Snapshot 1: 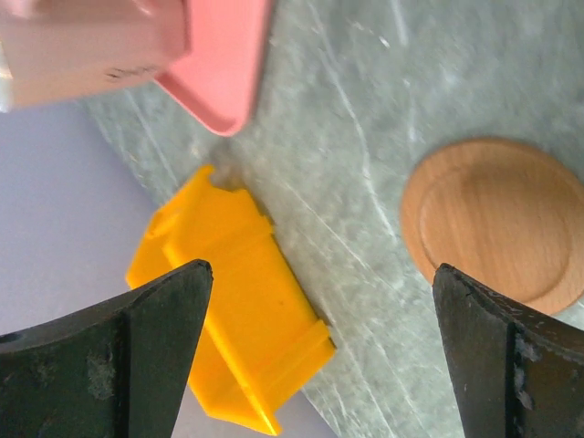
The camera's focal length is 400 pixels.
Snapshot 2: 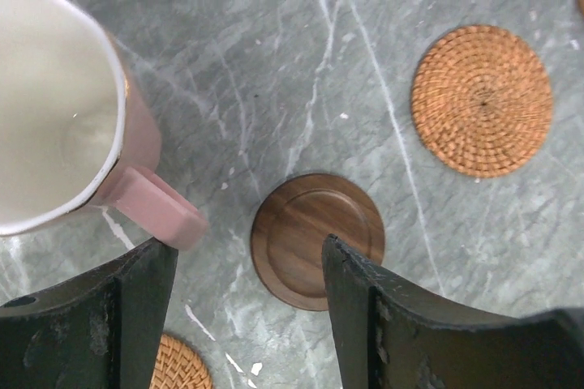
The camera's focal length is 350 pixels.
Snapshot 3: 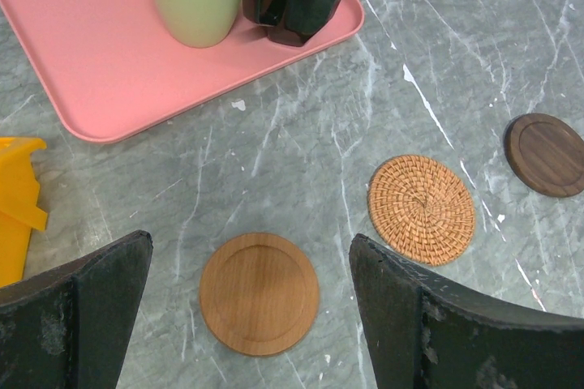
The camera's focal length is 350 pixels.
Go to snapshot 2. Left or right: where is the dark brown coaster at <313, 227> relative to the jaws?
Going by the photo, right.
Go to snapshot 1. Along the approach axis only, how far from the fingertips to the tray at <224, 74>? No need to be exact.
16 cm in the pointing direction.
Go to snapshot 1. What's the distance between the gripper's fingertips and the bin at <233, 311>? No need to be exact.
I estimate 13 cm.
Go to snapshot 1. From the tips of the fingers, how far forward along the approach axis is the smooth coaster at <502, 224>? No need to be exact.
The smooth coaster at <502, 224>: 3 cm.
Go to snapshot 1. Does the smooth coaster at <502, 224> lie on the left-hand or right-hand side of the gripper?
My answer: right.
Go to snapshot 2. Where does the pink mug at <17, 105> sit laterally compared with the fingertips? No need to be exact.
My estimate is 10 cm left.
